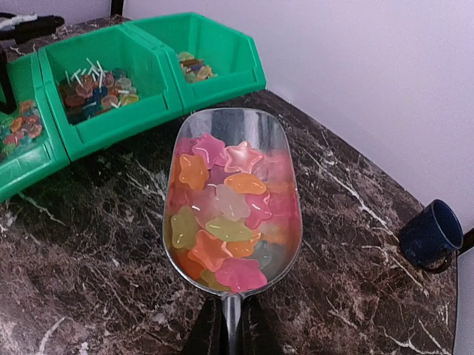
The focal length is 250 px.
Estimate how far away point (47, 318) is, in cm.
16.5
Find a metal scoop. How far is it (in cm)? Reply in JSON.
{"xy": [234, 126], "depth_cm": 14.2}
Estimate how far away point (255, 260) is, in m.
0.100
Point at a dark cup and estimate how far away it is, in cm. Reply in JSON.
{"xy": [430, 238], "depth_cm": 28.6}
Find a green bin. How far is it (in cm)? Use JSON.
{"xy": [226, 49], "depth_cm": 32.3}
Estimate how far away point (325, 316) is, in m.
0.245
